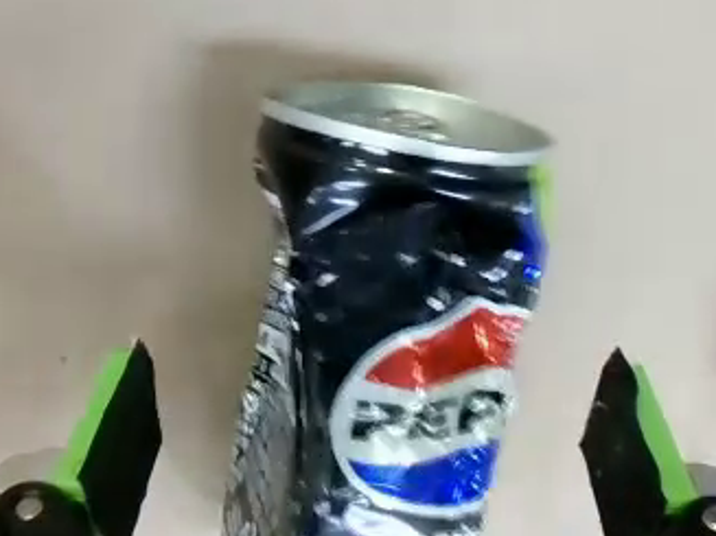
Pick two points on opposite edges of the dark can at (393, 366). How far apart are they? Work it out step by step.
True size ≈ 4.5 cm
Opposite edges: (257, 354), (510, 377)
Size in the image = √((510 − 257)² + (377 − 354)²) = 254 px
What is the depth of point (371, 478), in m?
0.13
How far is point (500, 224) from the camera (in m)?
0.12
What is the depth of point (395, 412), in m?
0.13
